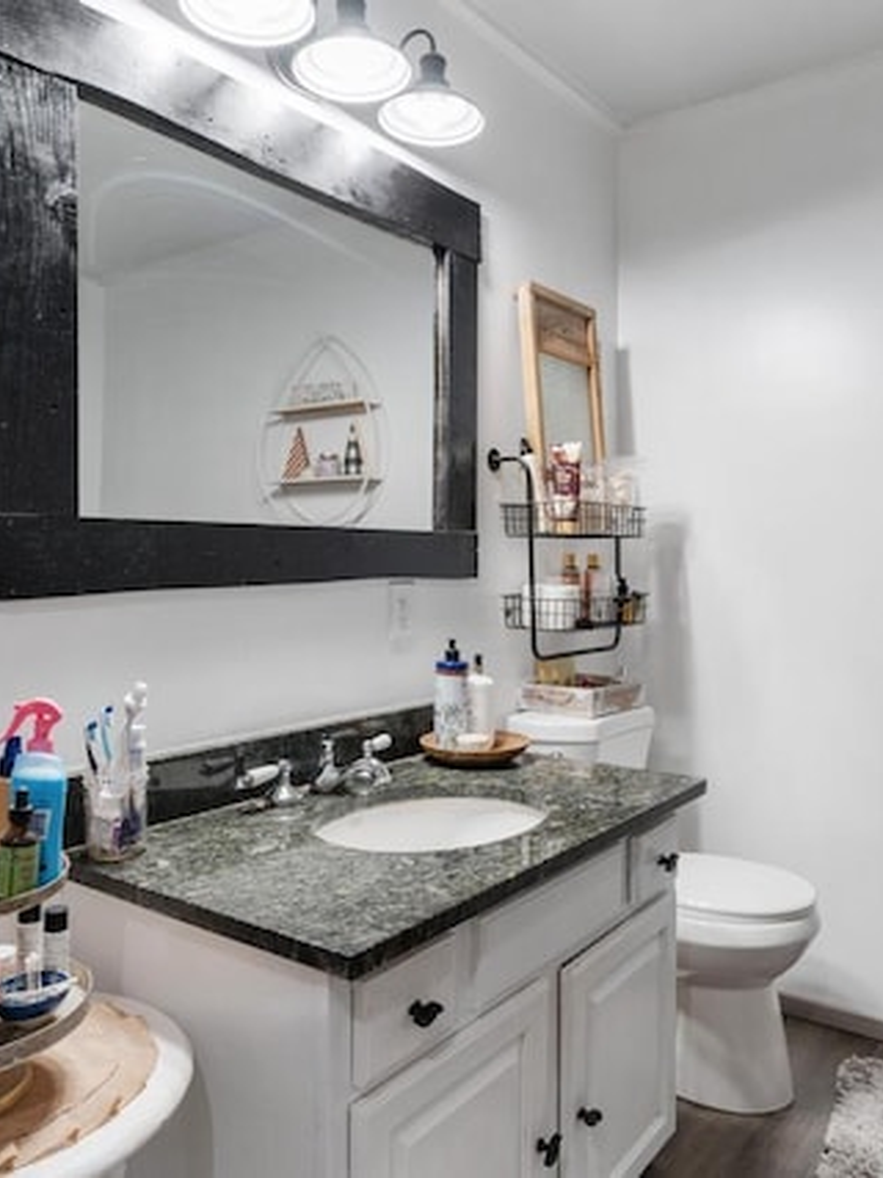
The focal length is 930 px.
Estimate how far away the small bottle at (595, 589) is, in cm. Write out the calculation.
Endpoints: (597, 553), (597, 626)
Actual size ≈ 19.7 cm
Size in pixels = 626 − 553 = 73 px
Depth = focal length × actual size ÷ size in pixels = 930 × 19.7 ÷ 73 = 251.0 cm
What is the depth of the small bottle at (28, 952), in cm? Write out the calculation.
Endpoints: (29, 907), (27, 988)
Actual size ≈ 9.3 cm
Size in pixels = √((29 − 27)² + (988 − 907)²) = 81 px
Depth = focal length × actual size ÷ size in pixels = 930 × 9.3 ÷ 81 = 106.8 cm
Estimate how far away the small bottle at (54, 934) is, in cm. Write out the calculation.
Endpoints: (55, 903), (55, 972)
Actual size ≈ 7.9 cm
Size in pixels = 972 − 903 = 69 px
Depth = focal length × actual size ÷ size in pixels = 930 × 7.9 ÷ 69 = 106.5 cm
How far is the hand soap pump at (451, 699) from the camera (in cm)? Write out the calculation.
Endpoints: (453, 638), (450, 747)
Actual size ≈ 23.1 cm
Size in pixels = √((453 − 450)² + (747 − 638)²) = 109 px
Depth = focal length × actual size ÷ size in pixels = 930 × 23.1 ÷ 109 = 197.1 cm
